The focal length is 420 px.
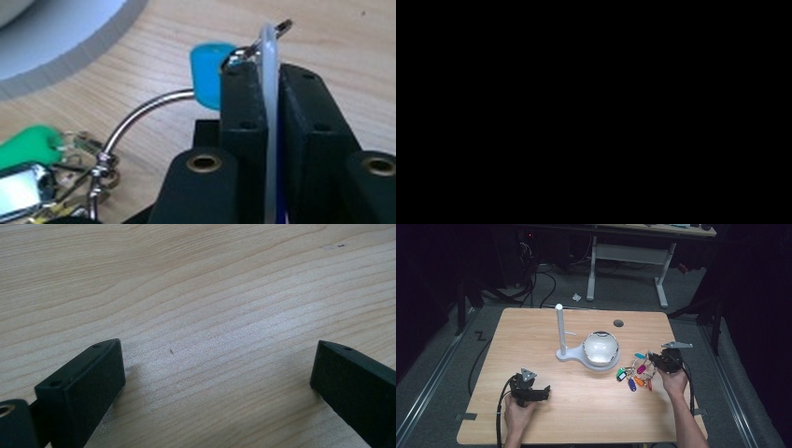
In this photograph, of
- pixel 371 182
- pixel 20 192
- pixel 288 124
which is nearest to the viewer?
pixel 371 182

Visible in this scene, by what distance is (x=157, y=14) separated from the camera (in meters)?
0.223

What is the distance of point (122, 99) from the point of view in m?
0.202

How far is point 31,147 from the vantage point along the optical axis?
0.606 feet

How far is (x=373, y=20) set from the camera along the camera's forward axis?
0.205 m

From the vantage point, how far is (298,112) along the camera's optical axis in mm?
83

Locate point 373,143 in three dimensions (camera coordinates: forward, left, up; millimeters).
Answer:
(175, -75, -14)

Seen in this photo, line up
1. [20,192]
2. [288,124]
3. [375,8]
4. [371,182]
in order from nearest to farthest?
[371,182]
[288,124]
[20,192]
[375,8]

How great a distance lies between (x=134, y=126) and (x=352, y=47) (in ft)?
0.364

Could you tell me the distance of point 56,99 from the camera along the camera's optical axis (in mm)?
206

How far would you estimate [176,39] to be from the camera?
0.703 feet

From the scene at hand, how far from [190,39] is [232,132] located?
0.460 ft

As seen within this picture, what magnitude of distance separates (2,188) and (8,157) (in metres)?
0.013

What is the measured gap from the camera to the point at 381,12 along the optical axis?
0.678 ft

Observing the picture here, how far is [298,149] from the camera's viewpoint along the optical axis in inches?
3.13

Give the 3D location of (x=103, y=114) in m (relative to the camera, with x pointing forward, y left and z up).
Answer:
(0.199, 0.043, -0.001)

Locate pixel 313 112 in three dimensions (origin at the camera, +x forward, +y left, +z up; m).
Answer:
(0.083, -0.023, 0.000)

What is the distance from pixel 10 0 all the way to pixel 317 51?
0.139 m

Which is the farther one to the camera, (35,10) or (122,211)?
(35,10)

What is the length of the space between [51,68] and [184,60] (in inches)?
2.47

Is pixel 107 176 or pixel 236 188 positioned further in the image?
pixel 107 176

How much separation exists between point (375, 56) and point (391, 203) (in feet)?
0.494
